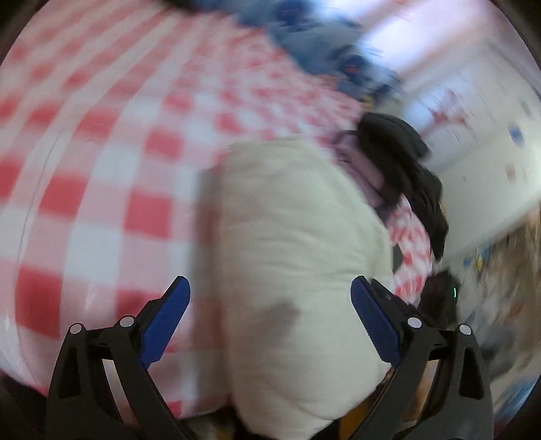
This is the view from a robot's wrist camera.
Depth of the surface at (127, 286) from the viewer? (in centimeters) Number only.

14.8

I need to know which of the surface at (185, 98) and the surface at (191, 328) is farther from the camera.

surface at (185, 98)

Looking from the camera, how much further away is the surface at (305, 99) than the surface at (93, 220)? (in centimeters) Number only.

55.9

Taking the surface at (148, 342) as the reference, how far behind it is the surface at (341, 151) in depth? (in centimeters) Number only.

51.5

